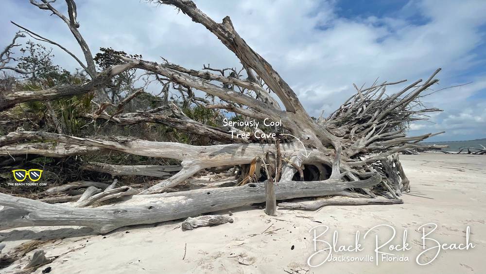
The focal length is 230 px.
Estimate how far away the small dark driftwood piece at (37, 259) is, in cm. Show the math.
Opposite edges: (24, 269), (48, 259)
Actual size ≈ 26.1 cm
Size in the image = sqrt((48 - 24)^2 + (269 - 259)^2) = 26 px
Distance = focal length * actual size / size in the image = 230 * 26.1 / 26 = 230.9 cm
